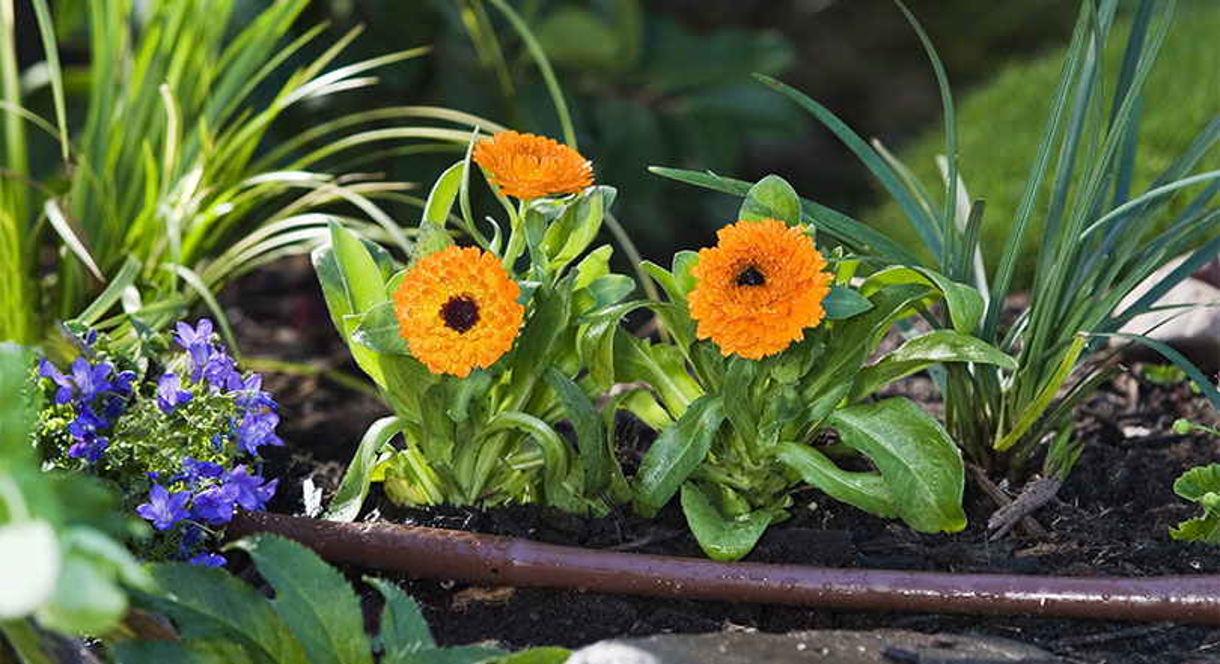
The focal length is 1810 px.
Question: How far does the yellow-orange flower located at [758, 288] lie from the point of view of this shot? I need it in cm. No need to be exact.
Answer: Close to 80 centimeters.

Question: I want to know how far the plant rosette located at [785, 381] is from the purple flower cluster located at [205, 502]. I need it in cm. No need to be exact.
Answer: It's about 27 centimeters.

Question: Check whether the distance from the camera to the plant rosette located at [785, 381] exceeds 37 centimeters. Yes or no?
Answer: Yes

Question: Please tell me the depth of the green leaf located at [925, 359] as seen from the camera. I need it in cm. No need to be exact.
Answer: 86 centimeters.

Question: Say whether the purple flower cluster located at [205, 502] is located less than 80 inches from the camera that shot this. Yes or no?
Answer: Yes

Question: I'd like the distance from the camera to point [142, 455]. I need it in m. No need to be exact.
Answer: Maybe 0.84 meters.

